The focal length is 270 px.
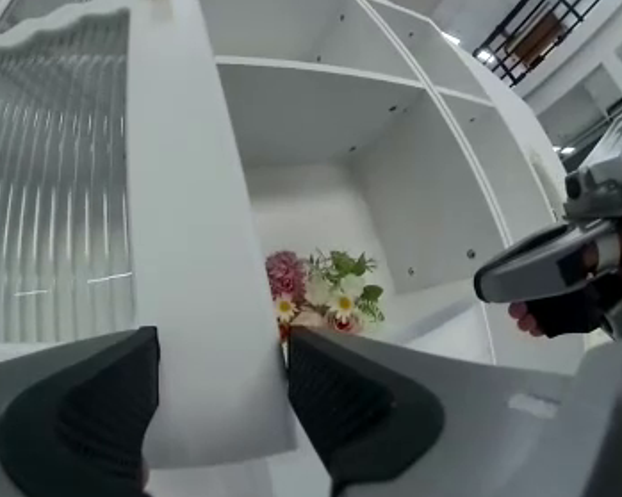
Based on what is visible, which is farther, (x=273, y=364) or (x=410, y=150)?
(x=410, y=150)

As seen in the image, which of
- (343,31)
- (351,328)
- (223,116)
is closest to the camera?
(223,116)

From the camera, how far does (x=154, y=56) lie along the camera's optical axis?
108mm

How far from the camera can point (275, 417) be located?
10.2cm

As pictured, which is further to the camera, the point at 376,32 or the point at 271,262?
the point at 376,32

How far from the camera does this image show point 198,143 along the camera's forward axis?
10.9 cm

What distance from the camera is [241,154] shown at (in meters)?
0.429

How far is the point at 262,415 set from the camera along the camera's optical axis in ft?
0.329

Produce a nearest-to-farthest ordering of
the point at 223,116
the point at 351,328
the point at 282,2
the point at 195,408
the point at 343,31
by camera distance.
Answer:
the point at 195,408, the point at 223,116, the point at 351,328, the point at 282,2, the point at 343,31

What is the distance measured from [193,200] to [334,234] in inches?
17.51

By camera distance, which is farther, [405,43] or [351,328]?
[405,43]

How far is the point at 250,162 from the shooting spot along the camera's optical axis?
46.7cm

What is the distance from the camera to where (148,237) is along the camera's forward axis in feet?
0.311

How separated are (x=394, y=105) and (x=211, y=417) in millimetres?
503

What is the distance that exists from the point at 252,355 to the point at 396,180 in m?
0.493

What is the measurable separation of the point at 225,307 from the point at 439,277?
466mm

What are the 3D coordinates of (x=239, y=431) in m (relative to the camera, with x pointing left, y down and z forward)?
(0.023, 0.073, 0.096)

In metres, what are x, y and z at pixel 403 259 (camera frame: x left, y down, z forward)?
(-0.181, 0.023, 0.549)

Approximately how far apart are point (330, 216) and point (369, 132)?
179 millimetres

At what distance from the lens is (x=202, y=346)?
0.318 ft

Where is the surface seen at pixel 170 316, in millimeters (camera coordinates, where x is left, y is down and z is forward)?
(52, 28, 93)

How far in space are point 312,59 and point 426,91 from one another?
1.202 feet

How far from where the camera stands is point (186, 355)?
95mm
